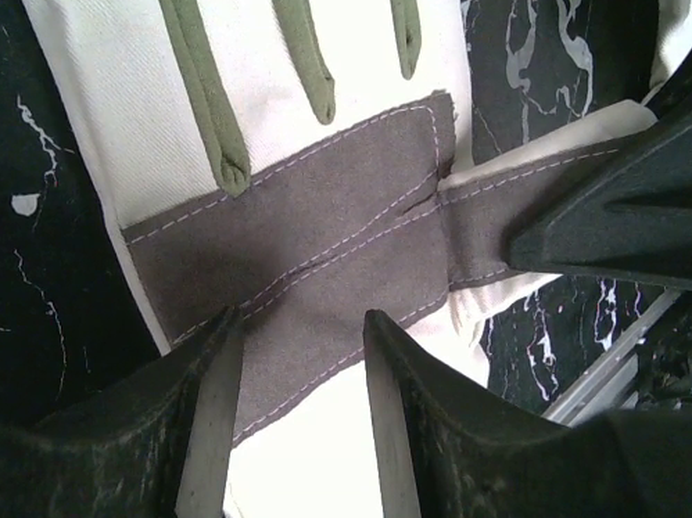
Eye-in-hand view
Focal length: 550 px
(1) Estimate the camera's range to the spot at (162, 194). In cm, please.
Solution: 13 cm
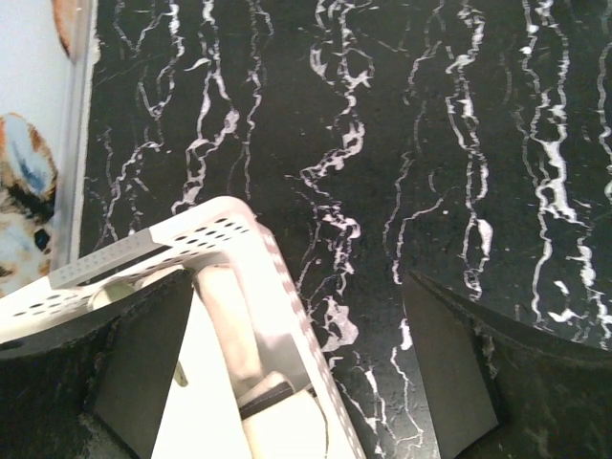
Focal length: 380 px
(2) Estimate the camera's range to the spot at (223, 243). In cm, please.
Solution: 29 cm
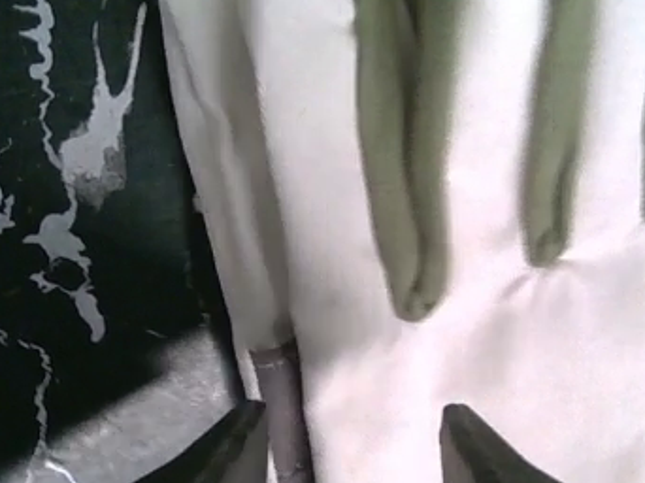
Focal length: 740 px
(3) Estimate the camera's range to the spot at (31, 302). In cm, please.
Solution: 14 cm
